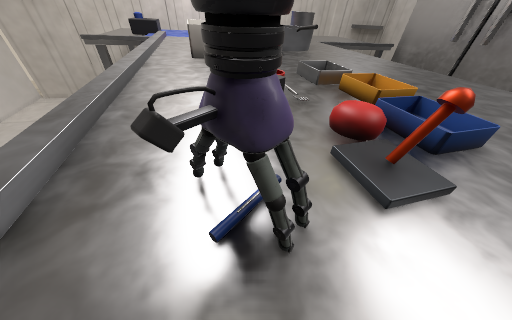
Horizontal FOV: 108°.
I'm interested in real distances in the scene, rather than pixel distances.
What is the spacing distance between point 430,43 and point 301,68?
2.21 m

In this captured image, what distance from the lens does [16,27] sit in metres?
2.21

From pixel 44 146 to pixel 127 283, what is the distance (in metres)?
0.24

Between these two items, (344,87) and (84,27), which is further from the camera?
(84,27)

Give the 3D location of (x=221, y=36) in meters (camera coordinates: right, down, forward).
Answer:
(-0.021, -0.076, 0.116)

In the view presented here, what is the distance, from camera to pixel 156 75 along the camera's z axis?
0.67 metres

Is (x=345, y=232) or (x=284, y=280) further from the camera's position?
(x=345, y=232)

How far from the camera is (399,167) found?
291 millimetres

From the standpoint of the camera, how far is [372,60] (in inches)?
46.00

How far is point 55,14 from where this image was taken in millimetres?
2227

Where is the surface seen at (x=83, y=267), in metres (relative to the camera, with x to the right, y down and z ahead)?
(-0.160, 0.100, 0.175)

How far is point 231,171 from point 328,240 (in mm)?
160

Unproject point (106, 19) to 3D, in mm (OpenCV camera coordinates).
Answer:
(-1877, -1764, 2367)

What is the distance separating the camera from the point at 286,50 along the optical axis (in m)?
1.28

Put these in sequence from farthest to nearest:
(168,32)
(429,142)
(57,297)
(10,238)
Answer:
(168,32)
(429,142)
(10,238)
(57,297)

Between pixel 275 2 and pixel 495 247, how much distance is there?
337mm

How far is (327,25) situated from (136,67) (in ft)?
11.31

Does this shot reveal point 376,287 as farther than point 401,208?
No

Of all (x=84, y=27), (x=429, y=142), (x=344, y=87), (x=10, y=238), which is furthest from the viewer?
(x=84, y=27)

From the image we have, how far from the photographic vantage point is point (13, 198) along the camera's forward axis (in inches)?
8.17

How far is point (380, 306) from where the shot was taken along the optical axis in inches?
6.42

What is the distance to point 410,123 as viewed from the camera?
15.03 inches

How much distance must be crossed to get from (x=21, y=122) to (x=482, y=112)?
12.094 ft
